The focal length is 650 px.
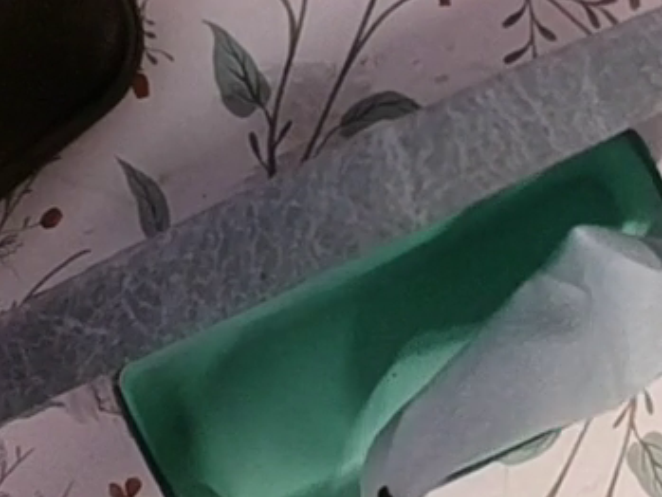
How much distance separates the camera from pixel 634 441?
0.573ft

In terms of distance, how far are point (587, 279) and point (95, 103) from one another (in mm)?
130

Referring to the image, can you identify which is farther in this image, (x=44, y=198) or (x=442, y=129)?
(x=44, y=198)

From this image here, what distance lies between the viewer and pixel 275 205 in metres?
0.10

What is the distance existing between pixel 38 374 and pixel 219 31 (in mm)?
119

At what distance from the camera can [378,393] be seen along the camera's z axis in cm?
17.8

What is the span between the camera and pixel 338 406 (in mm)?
180

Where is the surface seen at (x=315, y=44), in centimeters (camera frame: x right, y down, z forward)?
(-0.5, -5.8, 18.0)

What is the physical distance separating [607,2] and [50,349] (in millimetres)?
172

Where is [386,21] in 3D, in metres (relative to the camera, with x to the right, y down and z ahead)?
(0.015, -0.065, 0.178)

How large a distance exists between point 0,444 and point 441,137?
18.3 cm

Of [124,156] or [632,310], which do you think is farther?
[124,156]

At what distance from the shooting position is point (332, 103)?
180 millimetres

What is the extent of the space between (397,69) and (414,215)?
0.09 m

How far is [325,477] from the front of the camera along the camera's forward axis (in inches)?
7.11

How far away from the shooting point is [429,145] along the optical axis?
0.10 metres

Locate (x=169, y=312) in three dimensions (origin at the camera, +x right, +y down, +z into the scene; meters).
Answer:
(-0.025, 0.010, 0.099)

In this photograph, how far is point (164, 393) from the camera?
7.08 inches

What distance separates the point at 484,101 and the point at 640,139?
98 millimetres

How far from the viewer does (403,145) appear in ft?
0.32

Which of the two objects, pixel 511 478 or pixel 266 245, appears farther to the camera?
pixel 511 478

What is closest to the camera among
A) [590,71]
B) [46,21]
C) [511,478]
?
[590,71]

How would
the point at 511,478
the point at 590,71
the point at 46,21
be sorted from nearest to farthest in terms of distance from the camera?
the point at 590,71
the point at 46,21
the point at 511,478
